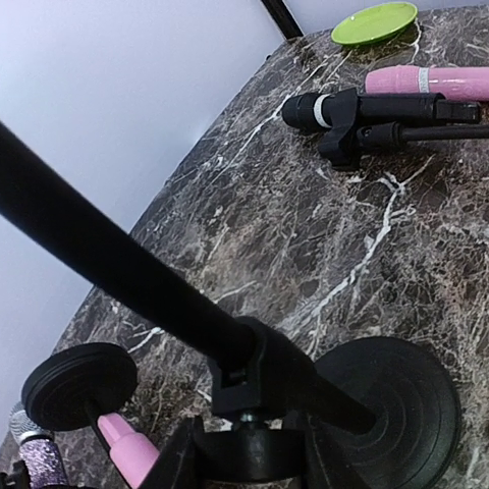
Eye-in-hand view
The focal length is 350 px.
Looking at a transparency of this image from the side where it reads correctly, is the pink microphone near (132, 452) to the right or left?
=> left
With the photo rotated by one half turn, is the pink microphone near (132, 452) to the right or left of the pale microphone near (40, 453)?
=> left
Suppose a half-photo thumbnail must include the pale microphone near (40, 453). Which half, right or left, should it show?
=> left
